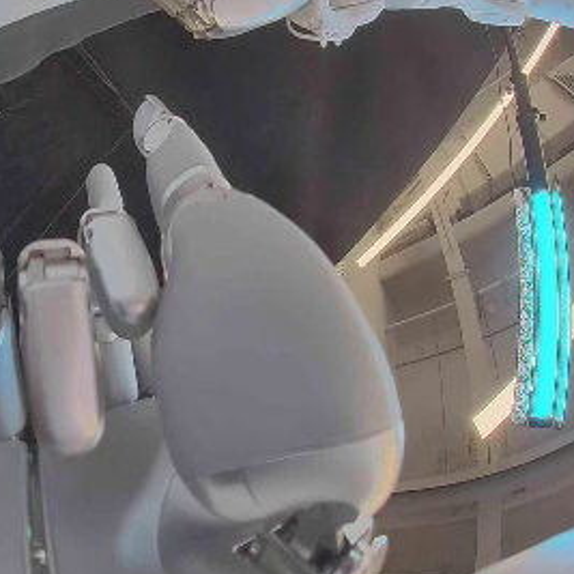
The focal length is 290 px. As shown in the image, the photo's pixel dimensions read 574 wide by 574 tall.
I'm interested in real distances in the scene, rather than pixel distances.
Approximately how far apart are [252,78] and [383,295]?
2697 mm

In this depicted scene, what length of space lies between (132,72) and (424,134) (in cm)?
106.4

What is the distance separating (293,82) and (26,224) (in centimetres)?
85.9

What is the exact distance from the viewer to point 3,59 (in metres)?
0.143

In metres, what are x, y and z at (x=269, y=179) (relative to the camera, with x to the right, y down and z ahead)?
(-0.057, -0.321, 1.068)

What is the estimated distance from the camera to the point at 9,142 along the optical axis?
45.7 cm

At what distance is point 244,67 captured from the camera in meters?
0.795

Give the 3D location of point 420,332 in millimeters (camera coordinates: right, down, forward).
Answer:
(1275, 365, 2734)

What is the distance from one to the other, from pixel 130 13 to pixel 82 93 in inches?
19.62

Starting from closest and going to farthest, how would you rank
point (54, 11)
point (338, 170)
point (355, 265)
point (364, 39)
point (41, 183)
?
point (54, 11) → point (41, 183) → point (364, 39) → point (338, 170) → point (355, 265)

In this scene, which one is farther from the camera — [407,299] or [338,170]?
[407,299]

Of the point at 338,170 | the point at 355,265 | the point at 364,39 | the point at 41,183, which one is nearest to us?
the point at 41,183

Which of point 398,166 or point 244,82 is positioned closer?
point 244,82

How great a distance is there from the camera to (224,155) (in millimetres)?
983

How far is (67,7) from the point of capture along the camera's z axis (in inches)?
7.26

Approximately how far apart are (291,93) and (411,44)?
16.86 inches

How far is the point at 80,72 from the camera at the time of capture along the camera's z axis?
64.4 centimetres

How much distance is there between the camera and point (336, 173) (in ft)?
3.521

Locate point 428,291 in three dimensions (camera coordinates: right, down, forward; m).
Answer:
(1.395, 0.073, 2.794)

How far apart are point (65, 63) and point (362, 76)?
3.191 ft

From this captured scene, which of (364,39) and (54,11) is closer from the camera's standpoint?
(54,11)

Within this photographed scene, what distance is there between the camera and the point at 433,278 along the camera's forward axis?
9.152 feet

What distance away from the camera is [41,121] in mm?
536
